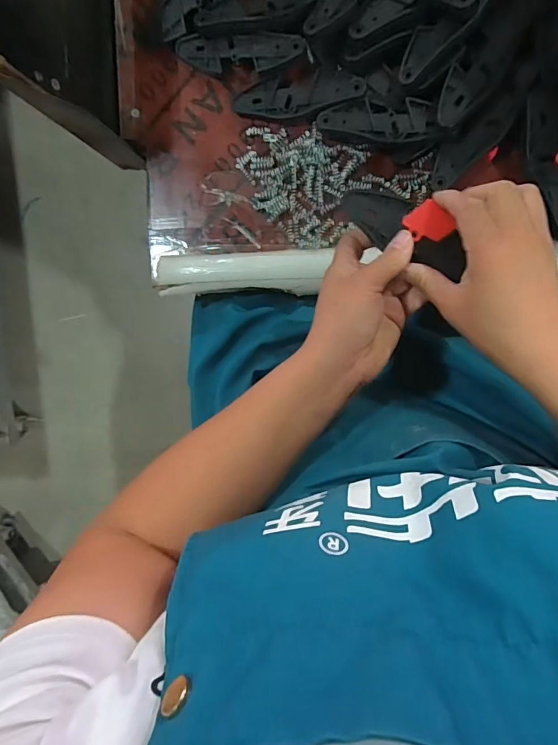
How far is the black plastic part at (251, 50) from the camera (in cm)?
41.6
